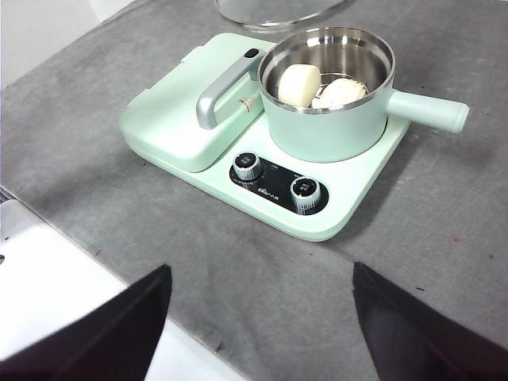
- does the tool need to go right to center on the smooth bun at (x=298, y=85)
- yes
- How far from the camera would you say the ridged bun at (x=343, y=93) is (cm)?
- about 41.7 cm
- Operator question: is the ridged bun at (x=343, y=93) to the gripper's left in this view?
- no
